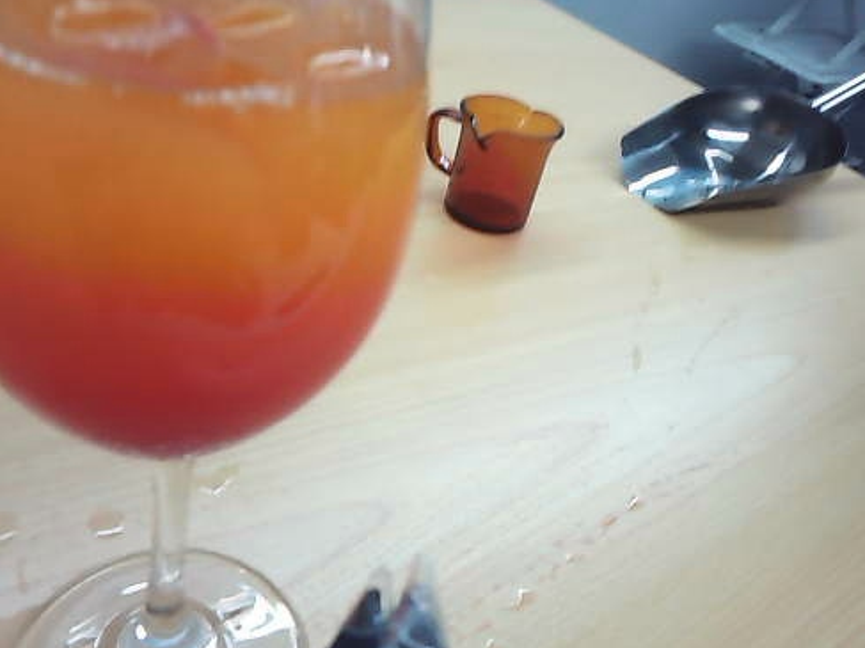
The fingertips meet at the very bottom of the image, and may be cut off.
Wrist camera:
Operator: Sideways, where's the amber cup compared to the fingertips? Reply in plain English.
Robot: Should be 0.7 inches right.
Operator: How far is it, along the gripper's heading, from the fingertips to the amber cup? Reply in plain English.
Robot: It's 13.6 inches.
